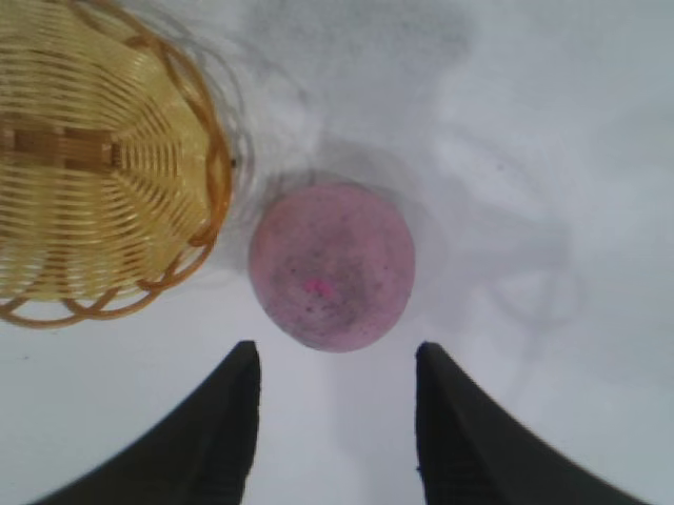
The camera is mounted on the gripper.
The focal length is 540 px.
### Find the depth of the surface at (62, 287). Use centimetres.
The surface at (62, 287) has a depth from the camera of 21.1 cm.

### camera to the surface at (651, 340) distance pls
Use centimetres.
The depth of the surface at (651, 340) is 24.3 cm.

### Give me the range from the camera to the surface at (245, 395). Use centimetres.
The camera is separated from the surface at (245, 395) by 10.3 cm.

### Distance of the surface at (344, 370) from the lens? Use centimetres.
The depth of the surface at (344, 370) is 26.4 cm.

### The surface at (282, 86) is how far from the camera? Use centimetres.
Measured from the camera, the surface at (282, 86) is 22.0 cm away.

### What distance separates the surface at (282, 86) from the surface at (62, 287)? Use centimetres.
The surface at (282, 86) and the surface at (62, 287) sit about 11.7 cm from each other.

